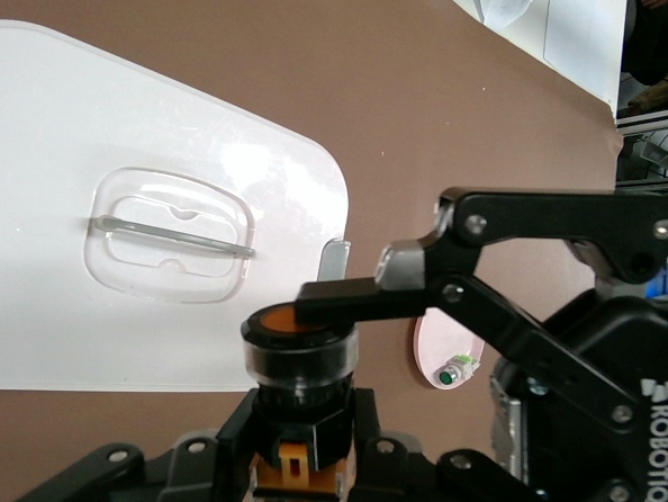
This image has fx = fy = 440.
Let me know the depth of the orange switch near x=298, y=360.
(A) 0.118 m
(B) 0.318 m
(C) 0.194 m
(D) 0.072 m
(A) 0.118 m
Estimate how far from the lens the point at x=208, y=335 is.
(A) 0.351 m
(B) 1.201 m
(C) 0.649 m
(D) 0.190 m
(A) 0.351 m
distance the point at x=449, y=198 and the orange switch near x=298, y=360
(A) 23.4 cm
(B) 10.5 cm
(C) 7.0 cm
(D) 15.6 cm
(C) 7.0 cm
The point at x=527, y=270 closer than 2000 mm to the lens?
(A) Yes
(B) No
(A) Yes
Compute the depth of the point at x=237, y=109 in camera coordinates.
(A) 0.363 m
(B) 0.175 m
(A) 0.363 m
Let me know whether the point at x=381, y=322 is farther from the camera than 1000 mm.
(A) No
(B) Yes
(A) No
